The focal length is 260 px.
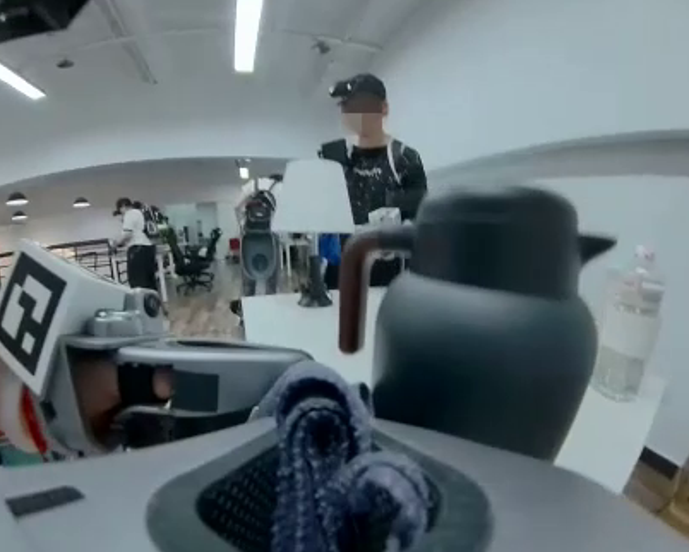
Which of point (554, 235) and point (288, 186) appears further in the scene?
point (288, 186)

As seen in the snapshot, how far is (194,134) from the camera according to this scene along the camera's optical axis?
3287 mm

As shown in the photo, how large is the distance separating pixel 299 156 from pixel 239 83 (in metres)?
1.497

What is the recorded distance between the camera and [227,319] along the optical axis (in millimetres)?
2854

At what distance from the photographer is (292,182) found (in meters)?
0.609

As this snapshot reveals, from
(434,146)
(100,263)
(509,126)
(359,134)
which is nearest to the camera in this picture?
(359,134)

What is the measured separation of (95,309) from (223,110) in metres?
4.431

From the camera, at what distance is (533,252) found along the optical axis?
0.104 m

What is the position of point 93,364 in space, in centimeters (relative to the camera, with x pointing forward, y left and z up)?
(9.0, 12.4, -4.3)

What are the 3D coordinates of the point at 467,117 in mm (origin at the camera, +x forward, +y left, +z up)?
(1701, -926, 1184)

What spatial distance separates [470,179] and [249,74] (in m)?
3.385

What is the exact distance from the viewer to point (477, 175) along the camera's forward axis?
6.014ft

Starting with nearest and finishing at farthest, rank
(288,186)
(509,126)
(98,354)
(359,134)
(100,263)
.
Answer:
(98,354), (288,186), (359,134), (509,126), (100,263)

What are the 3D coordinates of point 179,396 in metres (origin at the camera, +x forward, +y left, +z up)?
(0.102, 0.079, -0.058)

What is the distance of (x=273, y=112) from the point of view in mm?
3590

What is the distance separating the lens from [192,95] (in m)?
3.074

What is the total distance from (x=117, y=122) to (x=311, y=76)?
3.018 meters

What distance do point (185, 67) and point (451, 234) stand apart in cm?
452.2

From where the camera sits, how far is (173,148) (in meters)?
3.240

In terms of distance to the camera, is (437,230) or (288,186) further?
(288,186)

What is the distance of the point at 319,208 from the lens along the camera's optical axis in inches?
23.65

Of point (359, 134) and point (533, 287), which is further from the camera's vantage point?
point (359, 134)

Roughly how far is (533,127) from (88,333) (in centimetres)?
194.2
